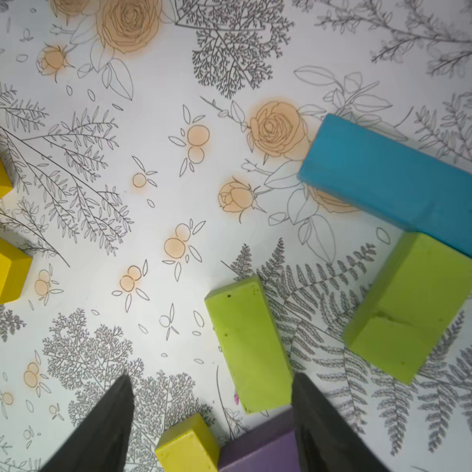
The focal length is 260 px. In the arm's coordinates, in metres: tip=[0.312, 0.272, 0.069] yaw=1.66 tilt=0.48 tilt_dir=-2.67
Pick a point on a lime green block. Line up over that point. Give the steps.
Lime green block: at (237, 303)
Where the gripper would land: (225, 342)
Offset right in the picture ~ 0.006 m
Offset up in the picture ~ 0.020 m
Picture right, in the arm's axes = (cos(yaw), sin(yaw)) = (cos(1.66), sin(1.66)) = (-0.089, 0.996)
Picture up, in the arm's axes = (-sin(yaw), cos(yaw)) = (-0.996, -0.089)
Move = offset right * picture right + offset up * picture up = 0.006 * (-0.089, 0.996) + 0.020 * (-0.996, -0.089) = (-0.020, 0.004) m
Target = tip + move = (0.312, 0.272) + (-0.020, 0.004) = (0.292, 0.276) m
Distance to move = sqrt((-0.020)**2 + 0.004**2) = 0.02040 m
Lined up already (within 0.02 m)? 0.02040 >= 0.02, so no
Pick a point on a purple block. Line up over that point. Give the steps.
Purple block: at (264, 451)
Where the gripper would land: (225, 342)
Offset right in the picture ~ 0.020 m
Offset up in the picture ~ -0.054 m
Picture right, in the arm's axes = (cos(yaw), sin(yaw)) = (cos(1.66), sin(1.66)) = (-0.089, 0.996)
Picture up, in the arm's axes = (-sin(yaw), cos(yaw)) = (-0.996, -0.089)
Move = offset right * picture right + offset up * picture up = 0.020 * (-0.089, 0.996) + (-0.054) * (-0.996, -0.089) = (0.052, 0.025) m
Target = tip + move = (0.312, 0.272) + (0.052, 0.025) = (0.364, 0.297) m
Distance to move = sqrt(0.052**2 + 0.025**2) = 0.058 m
Lined up already (within 0.02 m)? 0.058 >= 0.02, so no
